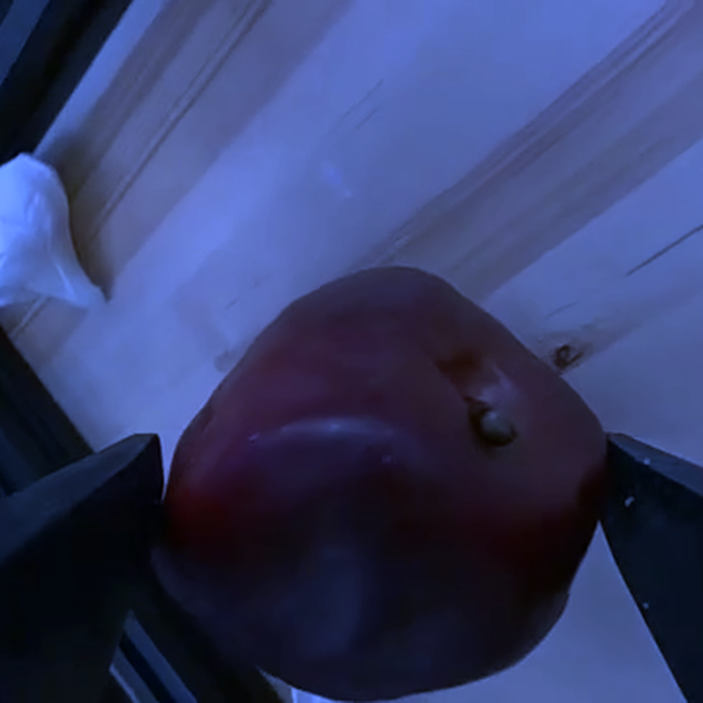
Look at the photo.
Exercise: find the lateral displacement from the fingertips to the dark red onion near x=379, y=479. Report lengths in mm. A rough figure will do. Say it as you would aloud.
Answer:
four millimetres left
